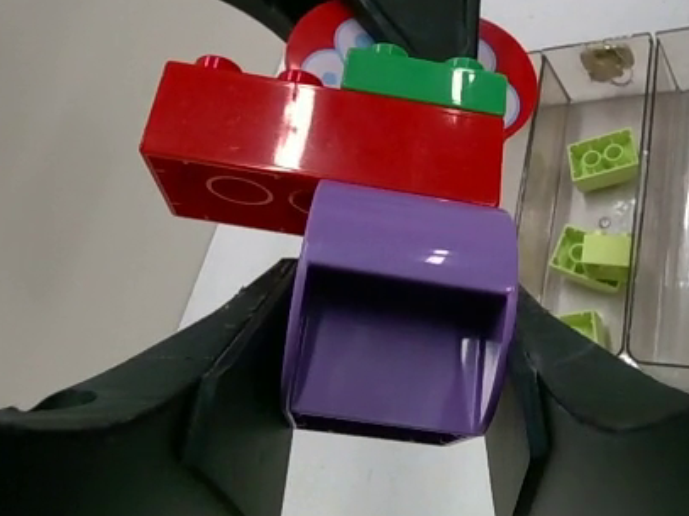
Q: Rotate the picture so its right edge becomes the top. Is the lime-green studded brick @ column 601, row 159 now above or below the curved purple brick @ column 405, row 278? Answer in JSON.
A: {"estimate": "above"}
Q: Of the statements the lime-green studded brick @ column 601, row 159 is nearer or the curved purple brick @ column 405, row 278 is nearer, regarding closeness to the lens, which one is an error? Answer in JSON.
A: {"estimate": "the lime-green studded brick is nearer"}
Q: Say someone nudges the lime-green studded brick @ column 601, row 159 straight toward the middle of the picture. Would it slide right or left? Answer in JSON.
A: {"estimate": "left"}
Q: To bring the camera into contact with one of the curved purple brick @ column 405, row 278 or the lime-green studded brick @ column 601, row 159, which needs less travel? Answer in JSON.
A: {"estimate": "the curved purple brick"}
